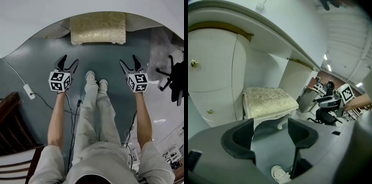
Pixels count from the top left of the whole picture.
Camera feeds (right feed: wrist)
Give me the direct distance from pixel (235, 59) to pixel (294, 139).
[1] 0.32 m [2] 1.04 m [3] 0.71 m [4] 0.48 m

[1] 0.32 m

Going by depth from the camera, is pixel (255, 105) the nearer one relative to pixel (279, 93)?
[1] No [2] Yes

[2] Yes

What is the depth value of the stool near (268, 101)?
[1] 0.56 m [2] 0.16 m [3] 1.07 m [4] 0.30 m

[4] 0.30 m

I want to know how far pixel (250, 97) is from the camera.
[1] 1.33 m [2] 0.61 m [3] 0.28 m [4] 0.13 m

[3] 0.28 m

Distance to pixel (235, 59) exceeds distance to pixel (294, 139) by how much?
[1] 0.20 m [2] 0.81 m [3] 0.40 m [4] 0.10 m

[4] 0.10 m

